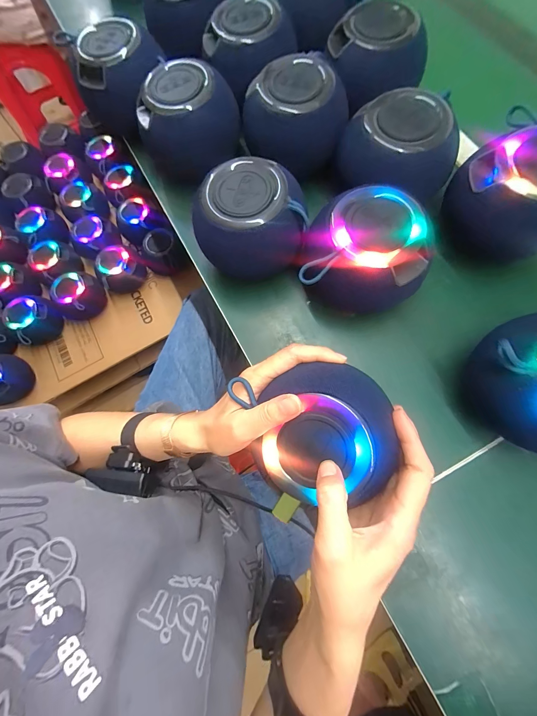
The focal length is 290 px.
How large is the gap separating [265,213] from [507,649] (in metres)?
0.480

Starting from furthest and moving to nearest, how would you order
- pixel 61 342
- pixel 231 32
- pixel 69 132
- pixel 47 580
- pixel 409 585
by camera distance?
pixel 69 132
pixel 61 342
pixel 231 32
pixel 409 585
pixel 47 580

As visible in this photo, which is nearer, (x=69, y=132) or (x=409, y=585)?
(x=409, y=585)

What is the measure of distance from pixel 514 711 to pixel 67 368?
99.6 centimetres

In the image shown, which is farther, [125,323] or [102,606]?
[125,323]

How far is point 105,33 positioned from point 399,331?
55.5cm

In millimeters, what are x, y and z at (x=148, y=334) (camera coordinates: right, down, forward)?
(-350, -68, 840)

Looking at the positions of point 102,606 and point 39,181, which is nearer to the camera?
point 102,606

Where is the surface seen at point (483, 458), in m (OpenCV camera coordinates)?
(0.235, 0.110, 0.313)

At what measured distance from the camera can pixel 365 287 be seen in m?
0.322

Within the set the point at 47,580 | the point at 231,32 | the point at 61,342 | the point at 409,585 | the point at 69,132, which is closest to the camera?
the point at 47,580

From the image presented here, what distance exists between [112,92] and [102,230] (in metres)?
0.482

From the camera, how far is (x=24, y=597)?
0.177m

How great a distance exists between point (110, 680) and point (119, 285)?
82.0 centimetres

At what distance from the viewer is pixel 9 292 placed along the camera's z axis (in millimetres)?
790

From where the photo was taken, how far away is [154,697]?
18.2cm

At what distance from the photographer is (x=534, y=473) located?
30.9 cm

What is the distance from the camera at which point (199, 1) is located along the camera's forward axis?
1.325 feet

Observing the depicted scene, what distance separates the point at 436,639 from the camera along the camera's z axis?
274mm

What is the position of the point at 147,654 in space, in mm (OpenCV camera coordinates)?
(-82, 200, 195)

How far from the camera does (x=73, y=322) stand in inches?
31.91

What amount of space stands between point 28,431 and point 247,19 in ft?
1.866

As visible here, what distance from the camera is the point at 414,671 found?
0.783 meters
